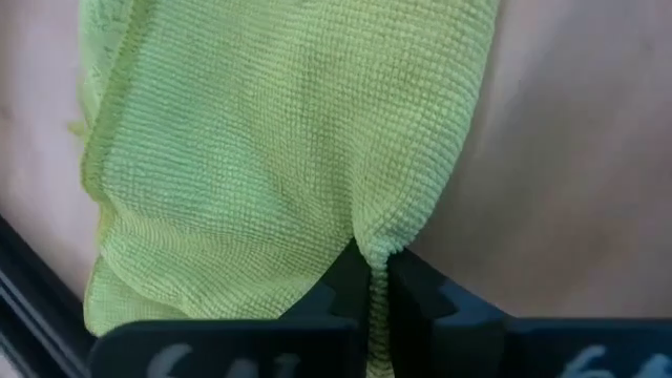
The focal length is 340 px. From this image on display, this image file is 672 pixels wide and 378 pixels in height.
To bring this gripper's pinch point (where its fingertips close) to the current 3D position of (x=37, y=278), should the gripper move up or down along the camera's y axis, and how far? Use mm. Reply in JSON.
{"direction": "down", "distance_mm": 35}

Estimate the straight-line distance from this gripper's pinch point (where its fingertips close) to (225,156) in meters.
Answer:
0.063

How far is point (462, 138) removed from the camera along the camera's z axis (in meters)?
0.089

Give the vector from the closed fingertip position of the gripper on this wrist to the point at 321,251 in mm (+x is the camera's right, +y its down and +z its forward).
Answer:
(-16, 0, 3)

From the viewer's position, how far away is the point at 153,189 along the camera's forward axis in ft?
0.436

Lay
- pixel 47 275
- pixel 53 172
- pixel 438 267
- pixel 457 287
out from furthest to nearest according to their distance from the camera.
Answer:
pixel 47 275 > pixel 53 172 > pixel 438 267 > pixel 457 287

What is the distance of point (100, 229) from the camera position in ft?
0.492

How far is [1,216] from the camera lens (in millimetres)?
229

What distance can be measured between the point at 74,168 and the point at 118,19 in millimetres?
88

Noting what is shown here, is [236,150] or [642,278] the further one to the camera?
[236,150]

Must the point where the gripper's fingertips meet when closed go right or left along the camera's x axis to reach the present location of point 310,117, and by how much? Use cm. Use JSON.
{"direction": "left", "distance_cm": 1.9}

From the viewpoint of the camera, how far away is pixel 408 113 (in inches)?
3.50

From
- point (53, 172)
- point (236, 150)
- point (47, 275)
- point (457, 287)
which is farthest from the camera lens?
point (47, 275)

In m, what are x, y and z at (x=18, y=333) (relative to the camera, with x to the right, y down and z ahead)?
(-0.217, 0.095, 0.228)

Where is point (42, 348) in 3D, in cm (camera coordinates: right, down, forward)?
(-19.8, 10.4, 22.4)

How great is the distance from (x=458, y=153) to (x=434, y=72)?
0.072 feet

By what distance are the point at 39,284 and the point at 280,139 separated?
208mm

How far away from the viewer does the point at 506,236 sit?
9.1 cm

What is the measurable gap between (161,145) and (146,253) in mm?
45

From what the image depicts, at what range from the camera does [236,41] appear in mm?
117

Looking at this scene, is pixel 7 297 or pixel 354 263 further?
pixel 7 297

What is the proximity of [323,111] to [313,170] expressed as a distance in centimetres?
1.9

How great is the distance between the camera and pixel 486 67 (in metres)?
0.085

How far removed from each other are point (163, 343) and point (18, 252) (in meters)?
0.268

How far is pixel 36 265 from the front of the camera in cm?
21.7

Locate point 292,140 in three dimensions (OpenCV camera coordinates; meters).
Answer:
(-0.015, -0.017, 0.111)
